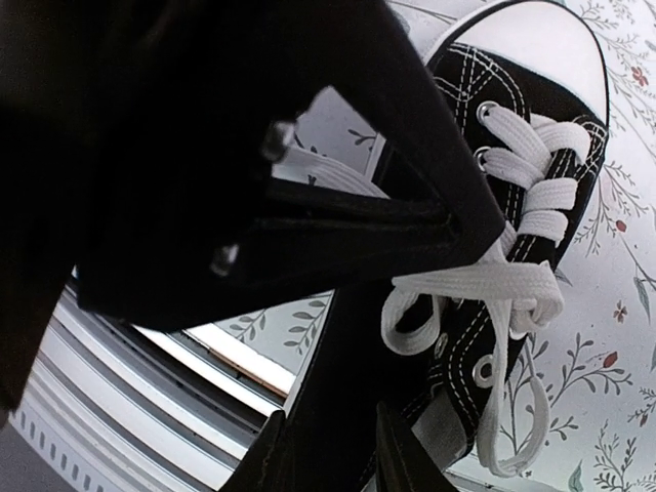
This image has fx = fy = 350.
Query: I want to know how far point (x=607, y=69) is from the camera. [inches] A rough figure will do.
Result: 5in.
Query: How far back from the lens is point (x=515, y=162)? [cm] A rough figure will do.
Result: 10cm.
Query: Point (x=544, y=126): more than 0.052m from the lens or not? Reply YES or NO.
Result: YES.
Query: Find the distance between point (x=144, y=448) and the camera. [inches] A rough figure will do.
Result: 6in.
